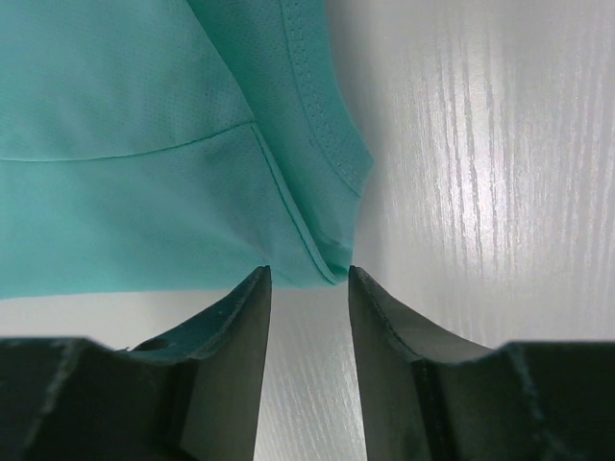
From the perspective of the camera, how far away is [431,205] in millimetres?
150

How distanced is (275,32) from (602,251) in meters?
0.149

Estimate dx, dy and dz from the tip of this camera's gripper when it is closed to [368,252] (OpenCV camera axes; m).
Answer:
(0.025, -0.009, 0.012)

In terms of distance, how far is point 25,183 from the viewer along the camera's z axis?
0.165m

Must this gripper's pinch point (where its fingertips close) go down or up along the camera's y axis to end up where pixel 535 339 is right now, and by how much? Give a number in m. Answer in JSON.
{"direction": "down", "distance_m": 0.031}

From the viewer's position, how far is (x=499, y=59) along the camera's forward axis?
0.126m

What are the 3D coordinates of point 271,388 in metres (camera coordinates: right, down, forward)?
(-0.022, 0.084, 0.203)

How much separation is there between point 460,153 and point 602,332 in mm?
103

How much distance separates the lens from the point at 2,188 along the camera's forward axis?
16.7 cm

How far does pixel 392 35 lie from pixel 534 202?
0.082m

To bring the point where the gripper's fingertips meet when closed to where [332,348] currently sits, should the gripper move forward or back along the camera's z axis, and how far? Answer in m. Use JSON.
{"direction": "forward", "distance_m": 0.036}

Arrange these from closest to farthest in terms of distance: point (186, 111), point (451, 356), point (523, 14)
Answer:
point (451, 356) → point (523, 14) → point (186, 111)

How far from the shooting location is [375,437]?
0.295 feet

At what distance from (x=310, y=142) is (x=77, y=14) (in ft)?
0.308

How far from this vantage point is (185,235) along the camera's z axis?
0.552ft

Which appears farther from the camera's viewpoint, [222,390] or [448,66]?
[448,66]

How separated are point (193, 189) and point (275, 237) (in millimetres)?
39

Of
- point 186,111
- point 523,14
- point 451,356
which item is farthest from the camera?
point 186,111

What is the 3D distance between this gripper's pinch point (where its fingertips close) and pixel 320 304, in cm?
3.2

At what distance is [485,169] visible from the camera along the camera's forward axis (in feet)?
0.462

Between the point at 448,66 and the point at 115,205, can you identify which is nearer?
the point at 448,66

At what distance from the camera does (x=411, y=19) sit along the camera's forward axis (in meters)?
0.125

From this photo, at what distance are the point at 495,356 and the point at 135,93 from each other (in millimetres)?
149

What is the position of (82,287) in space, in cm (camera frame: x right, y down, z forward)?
(-12.0, 2.8, 19.4)

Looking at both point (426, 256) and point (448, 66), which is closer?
point (448, 66)

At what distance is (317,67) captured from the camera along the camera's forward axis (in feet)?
0.435

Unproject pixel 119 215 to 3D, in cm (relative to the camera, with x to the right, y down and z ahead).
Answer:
(-8.6, -0.8, 16.6)
